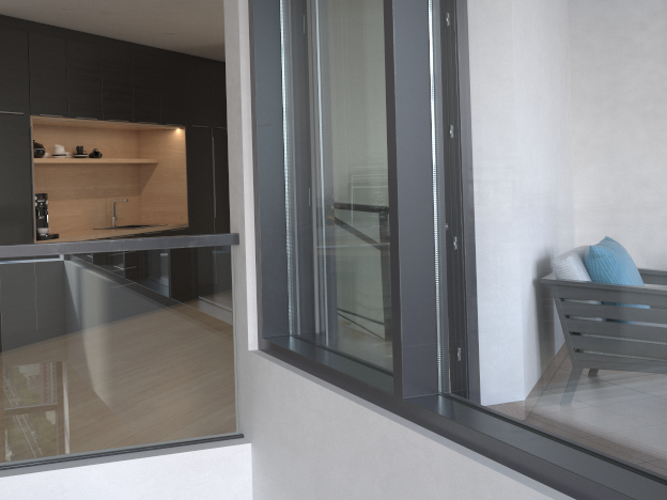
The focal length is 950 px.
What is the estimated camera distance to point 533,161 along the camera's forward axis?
97.5 inches

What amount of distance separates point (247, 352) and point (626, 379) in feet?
7.08

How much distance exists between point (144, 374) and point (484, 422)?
1.82 metres

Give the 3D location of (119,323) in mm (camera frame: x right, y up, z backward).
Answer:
(-898, -307, -3954)

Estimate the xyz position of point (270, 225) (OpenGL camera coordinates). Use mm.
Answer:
(-268, 103, -4037)

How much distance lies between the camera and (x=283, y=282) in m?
4.08

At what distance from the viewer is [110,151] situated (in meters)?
9.80

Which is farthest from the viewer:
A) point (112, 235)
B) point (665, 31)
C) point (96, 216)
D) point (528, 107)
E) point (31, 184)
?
point (96, 216)

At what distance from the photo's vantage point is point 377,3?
319 cm

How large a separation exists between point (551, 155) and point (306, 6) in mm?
1657

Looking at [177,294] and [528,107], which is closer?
[528,107]

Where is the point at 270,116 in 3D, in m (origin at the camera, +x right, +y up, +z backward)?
(-0.27, 0.57, -4.01)

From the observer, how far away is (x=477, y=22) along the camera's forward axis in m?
2.66

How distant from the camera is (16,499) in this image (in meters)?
3.73

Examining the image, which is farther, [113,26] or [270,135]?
[113,26]

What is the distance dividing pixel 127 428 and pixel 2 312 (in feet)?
2.37

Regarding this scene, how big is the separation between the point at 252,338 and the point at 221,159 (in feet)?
23.1

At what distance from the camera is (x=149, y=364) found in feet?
13.2

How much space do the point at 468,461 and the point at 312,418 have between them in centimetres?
104

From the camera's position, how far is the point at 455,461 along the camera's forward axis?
2596 millimetres

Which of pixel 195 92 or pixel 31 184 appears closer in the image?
pixel 31 184

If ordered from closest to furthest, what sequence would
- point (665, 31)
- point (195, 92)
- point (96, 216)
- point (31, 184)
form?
1. point (665, 31)
2. point (31, 184)
3. point (96, 216)
4. point (195, 92)

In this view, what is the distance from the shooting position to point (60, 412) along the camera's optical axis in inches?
153
